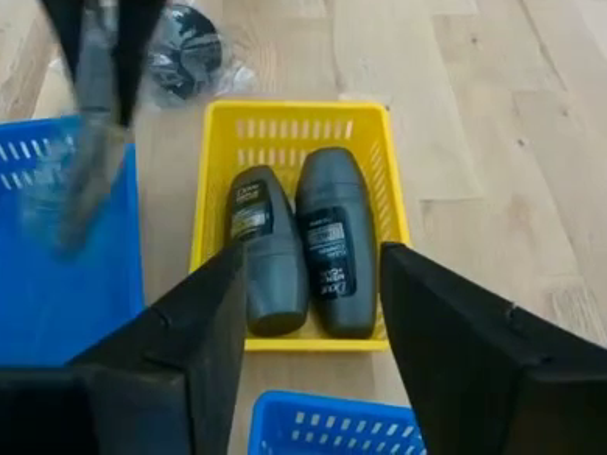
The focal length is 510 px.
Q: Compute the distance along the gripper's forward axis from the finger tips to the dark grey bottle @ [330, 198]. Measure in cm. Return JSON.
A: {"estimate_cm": 17.6}
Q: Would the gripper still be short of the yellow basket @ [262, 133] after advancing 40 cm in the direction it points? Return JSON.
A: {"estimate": false}
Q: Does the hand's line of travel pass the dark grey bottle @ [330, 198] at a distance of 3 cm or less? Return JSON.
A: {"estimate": false}
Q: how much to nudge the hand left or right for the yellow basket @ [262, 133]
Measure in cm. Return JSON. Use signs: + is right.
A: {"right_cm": -1.2}
